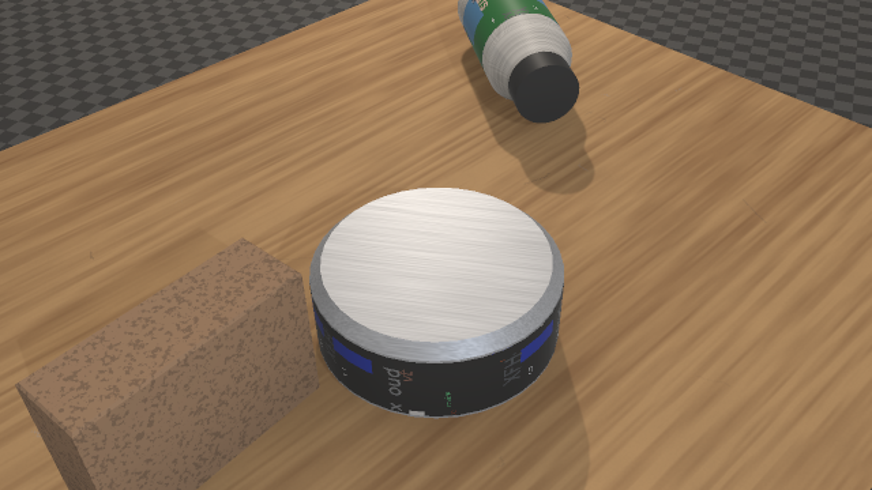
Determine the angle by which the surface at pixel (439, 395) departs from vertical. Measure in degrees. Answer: about 0 deg
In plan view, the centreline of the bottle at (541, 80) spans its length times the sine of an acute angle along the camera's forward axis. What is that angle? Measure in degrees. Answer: about 79 deg
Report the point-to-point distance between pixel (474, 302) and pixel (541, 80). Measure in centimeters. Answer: about 15 centimeters
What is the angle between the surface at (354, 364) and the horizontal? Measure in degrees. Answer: about 90 deg
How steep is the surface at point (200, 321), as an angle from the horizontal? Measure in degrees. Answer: about 0 deg
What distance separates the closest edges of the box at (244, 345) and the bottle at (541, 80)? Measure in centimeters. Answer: about 16 centimeters
